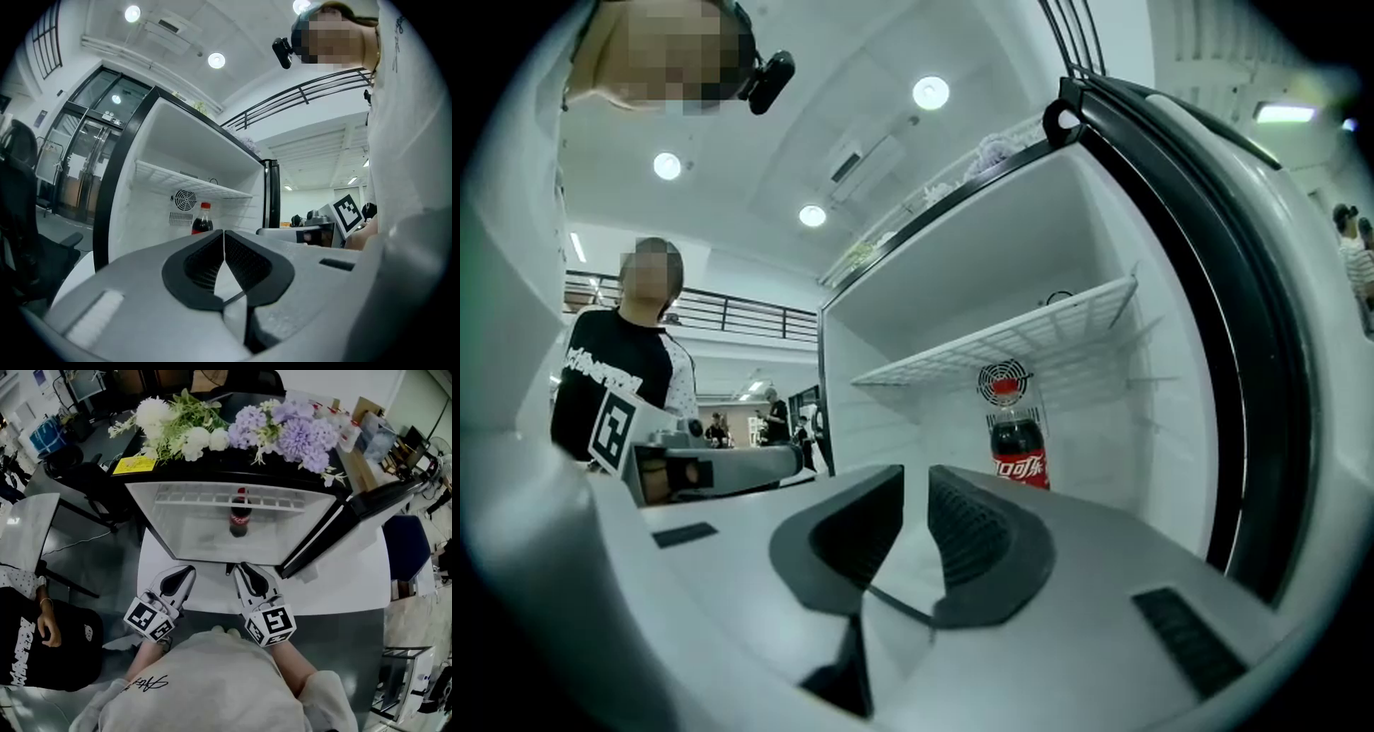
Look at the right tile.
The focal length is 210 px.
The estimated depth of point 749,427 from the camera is 461.2 centimeters.
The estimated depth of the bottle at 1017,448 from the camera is 21.7 centimeters.
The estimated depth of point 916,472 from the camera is 38.6 centimeters.
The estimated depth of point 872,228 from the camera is 388.2 centimeters.
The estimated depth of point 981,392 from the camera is 36.1 centimeters.
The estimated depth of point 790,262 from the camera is 433.2 centimeters.
